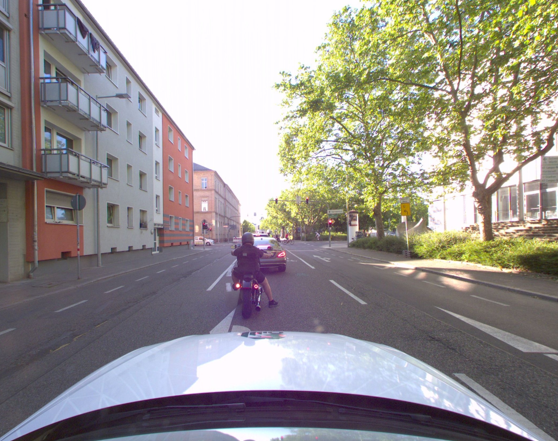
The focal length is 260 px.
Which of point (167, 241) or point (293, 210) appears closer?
point (167, 241)

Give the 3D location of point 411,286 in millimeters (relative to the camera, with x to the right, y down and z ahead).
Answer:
(3732, 1887, 7620)

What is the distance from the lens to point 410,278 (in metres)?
9.20

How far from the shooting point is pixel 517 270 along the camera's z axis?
376 inches

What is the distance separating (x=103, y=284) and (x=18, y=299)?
2297 mm

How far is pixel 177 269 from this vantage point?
1199cm

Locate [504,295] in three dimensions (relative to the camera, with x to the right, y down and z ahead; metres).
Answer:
(5.58, 1.86, 6.87)

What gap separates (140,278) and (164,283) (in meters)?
1.79

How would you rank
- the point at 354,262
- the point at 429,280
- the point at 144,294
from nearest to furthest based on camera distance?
the point at 144,294, the point at 429,280, the point at 354,262

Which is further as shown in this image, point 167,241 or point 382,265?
point 167,241

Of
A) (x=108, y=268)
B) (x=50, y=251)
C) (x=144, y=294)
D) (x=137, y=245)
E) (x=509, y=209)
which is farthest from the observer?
(x=509, y=209)

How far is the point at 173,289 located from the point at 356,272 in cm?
695

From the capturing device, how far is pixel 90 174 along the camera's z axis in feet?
35.1

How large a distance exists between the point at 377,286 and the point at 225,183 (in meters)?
54.7

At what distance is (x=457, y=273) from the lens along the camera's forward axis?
9.82m

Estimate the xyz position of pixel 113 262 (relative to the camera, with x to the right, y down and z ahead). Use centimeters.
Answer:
(-963, 241, 1416)

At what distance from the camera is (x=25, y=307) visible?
5.70m

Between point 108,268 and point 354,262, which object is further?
point 354,262

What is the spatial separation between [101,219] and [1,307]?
818 centimetres

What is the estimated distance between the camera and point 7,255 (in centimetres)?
809

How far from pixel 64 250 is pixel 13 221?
2.41 m

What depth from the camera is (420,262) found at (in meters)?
13.0

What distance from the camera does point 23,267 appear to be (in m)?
8.54
